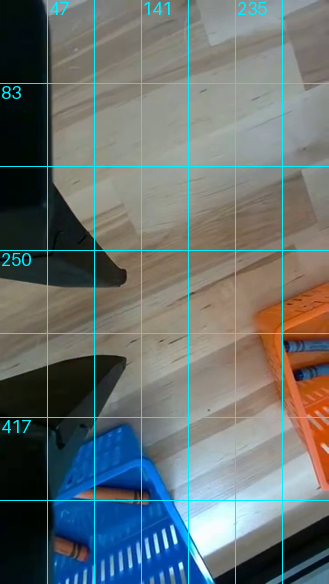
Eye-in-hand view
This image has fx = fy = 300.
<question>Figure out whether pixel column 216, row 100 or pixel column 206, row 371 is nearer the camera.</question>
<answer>Pixel column 216, row 100.</answer>
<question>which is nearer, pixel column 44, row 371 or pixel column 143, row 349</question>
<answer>Pixel column 44, row 371.</answer>
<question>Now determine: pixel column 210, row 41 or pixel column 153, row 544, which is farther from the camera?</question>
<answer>Pixel column 153, row 544.</answer>
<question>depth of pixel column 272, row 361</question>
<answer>19.2 centimetres.</answer>
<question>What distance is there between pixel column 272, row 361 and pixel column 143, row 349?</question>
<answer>8.6 centimetres.</answer>
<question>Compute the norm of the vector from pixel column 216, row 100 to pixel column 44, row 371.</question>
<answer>18.5 centimetres.</answer>
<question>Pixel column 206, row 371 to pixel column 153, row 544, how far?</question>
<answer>13.3 centimetres.</answer>
